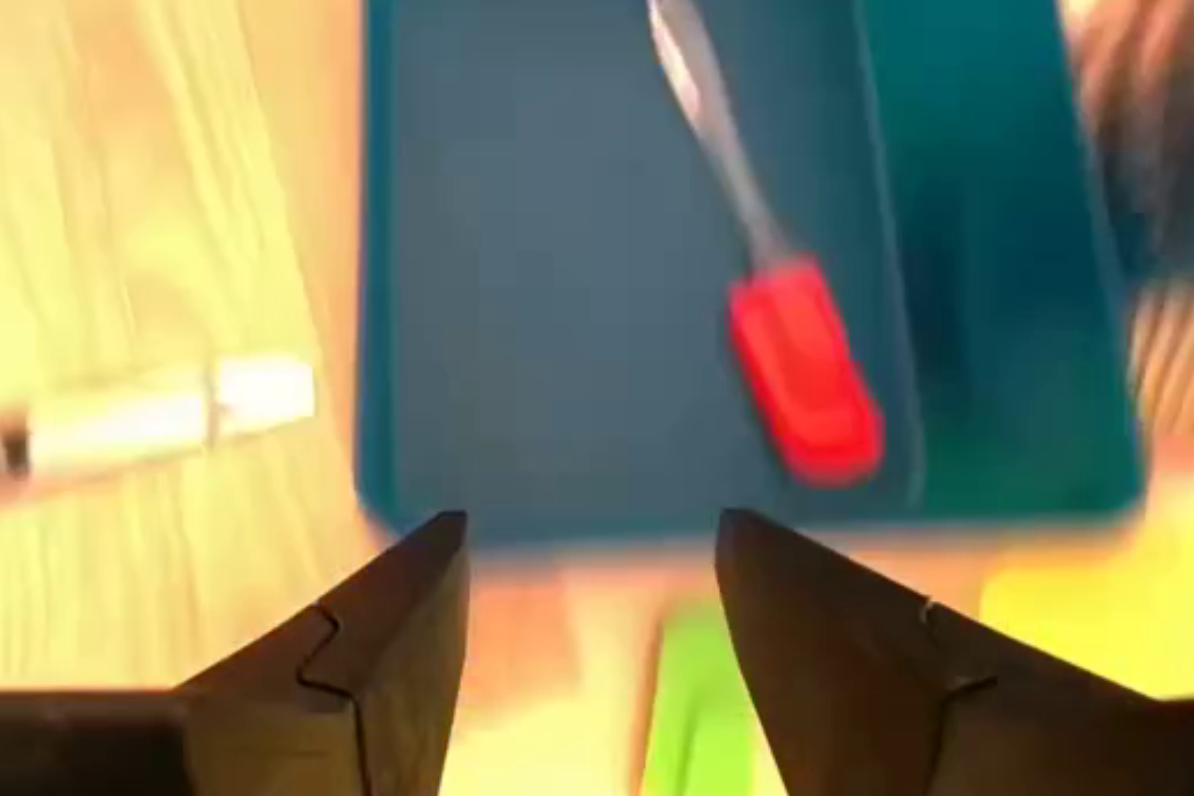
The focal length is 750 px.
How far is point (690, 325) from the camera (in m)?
0.23
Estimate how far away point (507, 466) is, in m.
0.22
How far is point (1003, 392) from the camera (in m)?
0.21
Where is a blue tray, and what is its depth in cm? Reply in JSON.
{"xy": [558, 417], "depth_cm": 22.2}
